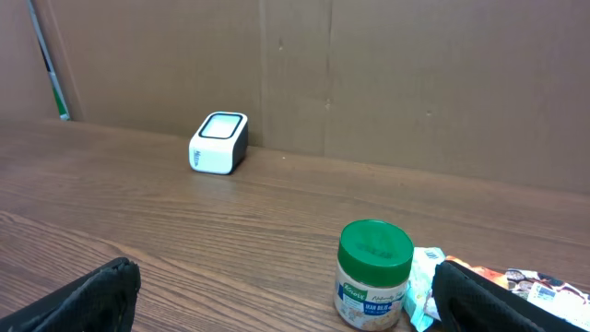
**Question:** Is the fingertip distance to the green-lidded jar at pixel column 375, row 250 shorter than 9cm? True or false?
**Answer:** false

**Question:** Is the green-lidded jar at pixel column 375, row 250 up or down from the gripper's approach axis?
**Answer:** down

